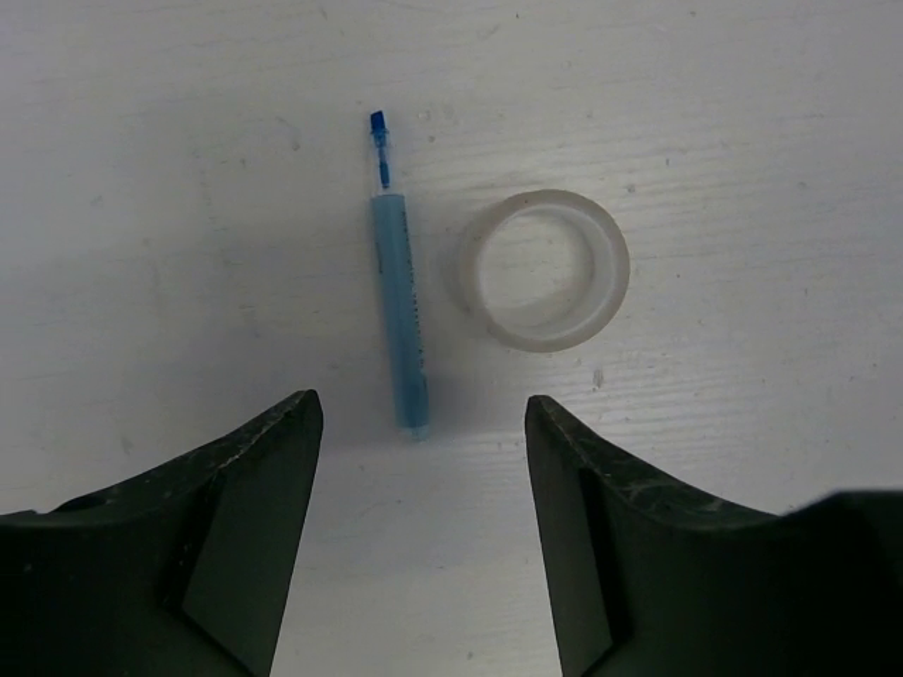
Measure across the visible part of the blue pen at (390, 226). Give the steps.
Actual size ≈ 10.8 cm
Edge pixels: (377, 111), (415, 438)
Size in pixels = √((415 - 377)² + (438 - 111)²) = 329 px
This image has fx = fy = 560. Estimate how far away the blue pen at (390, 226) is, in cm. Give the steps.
Depth = focal length × actual size / size in pixels = 560 × 10.8 / 329 = 18.4 cm
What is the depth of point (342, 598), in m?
0.206
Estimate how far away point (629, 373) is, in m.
0.191
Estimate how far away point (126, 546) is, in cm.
6.1
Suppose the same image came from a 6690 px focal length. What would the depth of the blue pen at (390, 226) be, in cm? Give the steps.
Depth = focal length × actual size / size in pixels = 6690 × 10.8 / 329 = 219.6 cm
